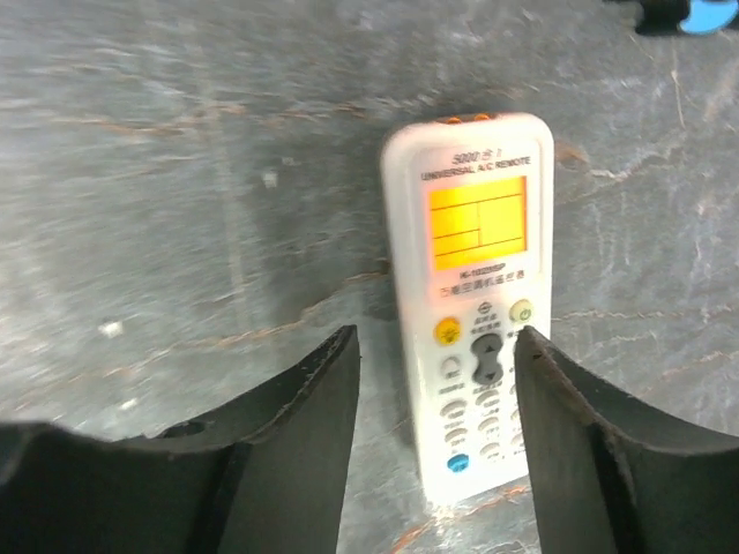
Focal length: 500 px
Moving straight along its axis, the tool tip reaches the level of the remote control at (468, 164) after 25 millimeters.
The TCP must translate sideways to align with the remote control, by 8 millimeters right.
